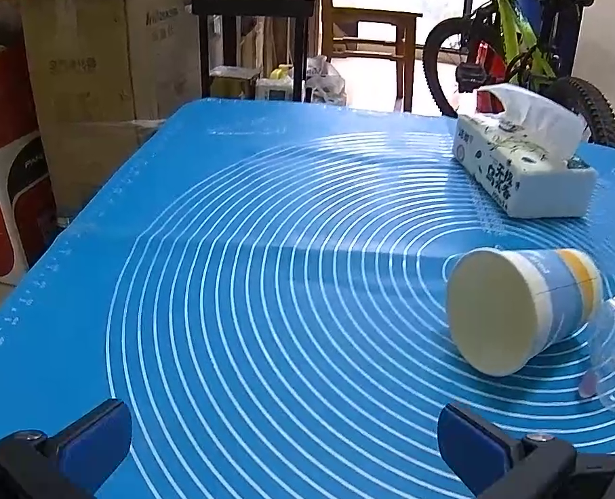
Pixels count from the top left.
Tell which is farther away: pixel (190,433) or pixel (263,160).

Farther: pixel (263,160)

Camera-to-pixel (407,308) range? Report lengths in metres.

Estimated at 0.319m.

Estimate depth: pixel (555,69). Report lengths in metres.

1.022m, roughly.

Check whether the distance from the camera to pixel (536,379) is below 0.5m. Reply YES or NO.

YES

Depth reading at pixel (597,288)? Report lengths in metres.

About 0.274m.

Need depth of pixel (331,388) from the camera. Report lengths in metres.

It's roughly 0.262m from the lens.

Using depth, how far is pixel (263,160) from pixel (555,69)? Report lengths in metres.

About 0.879m, straight-line.

